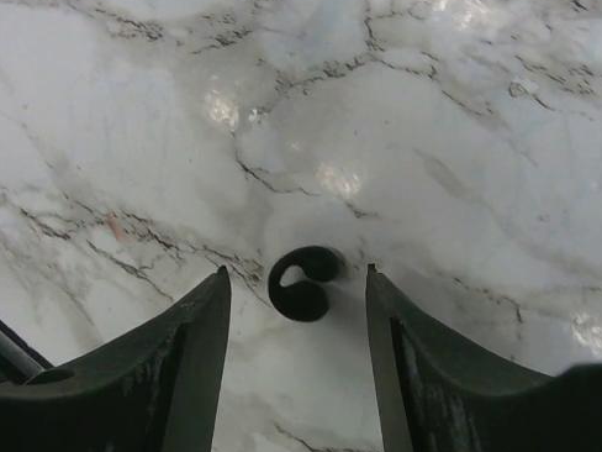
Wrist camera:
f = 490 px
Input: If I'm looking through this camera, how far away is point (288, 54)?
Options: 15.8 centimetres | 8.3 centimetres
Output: 15.8 centimetres
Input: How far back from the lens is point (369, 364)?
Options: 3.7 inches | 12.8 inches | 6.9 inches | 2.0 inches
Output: 6.9 inches
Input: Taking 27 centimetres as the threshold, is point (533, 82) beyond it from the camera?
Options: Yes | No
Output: No
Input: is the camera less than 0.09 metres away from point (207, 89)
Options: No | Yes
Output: No
